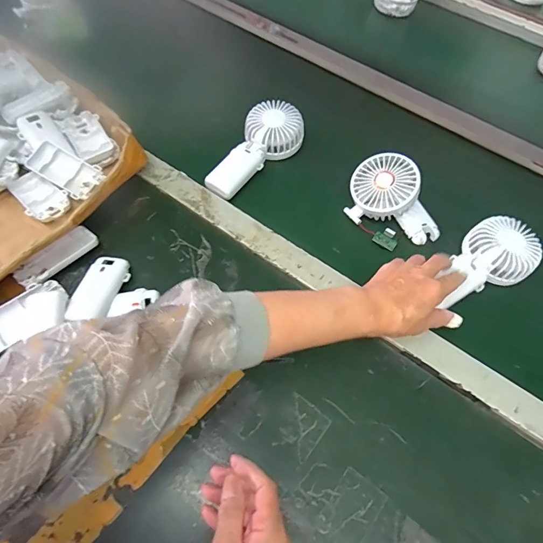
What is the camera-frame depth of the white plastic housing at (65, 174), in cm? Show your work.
Opposite edges: (34, 151), (93, 189)
Actual span across the line of sight ≈ 9.1 cm
Apparent span = √((93 - 34)² + (189 - 151)²) = 70 px
Focal length ≈ 380 px
Distance = focal length · actual span / apparent span = 380 · 9.1 / 70 = 49.4 cm
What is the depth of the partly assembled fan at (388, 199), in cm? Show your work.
Opposite edges: (343, 210), (427, 211)
Actual span across the line of sight ≈ 11.3 cm
Apparent span = √((427 - 343)² + (211 - 210)²) = 84 px
Distance = focal length · actual span / apparent span = 380 · 11.3 / 84 = 51.1 cm
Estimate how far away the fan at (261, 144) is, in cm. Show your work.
Opposite edges: (289, 103), (225, 200)
Actual span across the line of sight ≈ 16.9 cm
Apparent span = √((289 - 225)² + (200 - 103)²) = 116 px
Distance = focal length · actual span / apparent span = 380 · 16.9 / 116 = 55.4 cm
